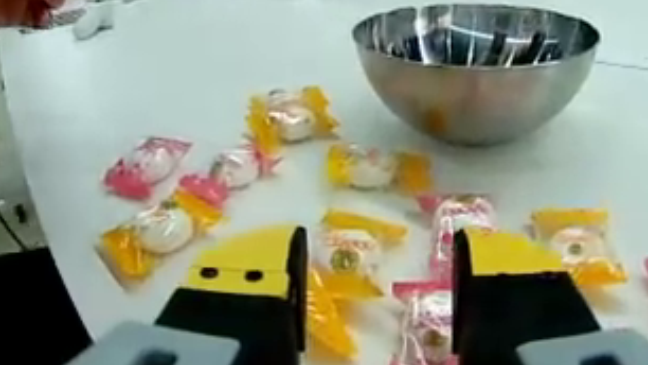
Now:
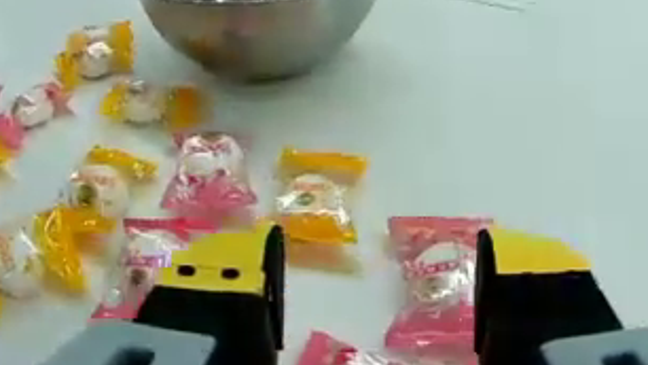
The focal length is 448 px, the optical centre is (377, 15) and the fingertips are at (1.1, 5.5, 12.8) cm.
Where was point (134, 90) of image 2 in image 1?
[356, 153]
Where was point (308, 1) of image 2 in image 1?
[535, 70]
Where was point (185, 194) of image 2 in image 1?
[445, 255]
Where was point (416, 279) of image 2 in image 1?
out of view
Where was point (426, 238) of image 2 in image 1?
out of view
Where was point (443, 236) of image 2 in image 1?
out of view
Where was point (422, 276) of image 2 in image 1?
out of view
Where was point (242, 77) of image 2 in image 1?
[463, 142]
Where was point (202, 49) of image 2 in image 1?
[432, 115]
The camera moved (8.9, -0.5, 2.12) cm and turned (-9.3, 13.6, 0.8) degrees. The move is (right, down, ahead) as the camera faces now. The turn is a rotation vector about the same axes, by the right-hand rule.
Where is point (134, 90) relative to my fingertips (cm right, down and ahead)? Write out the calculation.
Same point in image 1: (356, 153)
Lens distortion: too large to triangulate
Depth ≈ 27.8 cm
Right of the camera ≈ -17.1 cm
Down from the camera ≈ 5.3 cm
From the fingertips = (right, down, depth) - fingertips = (-17.1, 5.3, 27.8) - (1.1, 5.5, 12.8) = (-18.2, -0.2, 15.0) cm
Between the fingers? no
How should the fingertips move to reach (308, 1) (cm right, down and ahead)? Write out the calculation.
Same point in image 1: (535, 70)
Lens distortion: too large to triangulate
Depth ≈ 26.4 cm
Right of the camera = (x - centre x) * depth / focal length = (308 - 377) * 26.4 / 448 = -4.1 cm
Down from the camera = (y - centre y) * depth / focal length = (1 - 15) * 26.4 / 448 = -0.8 cm
From the fingertips = (right, down, depth) - fingertips = (-4.1, -0.8, 26.4) - (1.1, 5.5, 12.8) = (-5.2, -6.3, 13.6) cm
Between the fingers? no
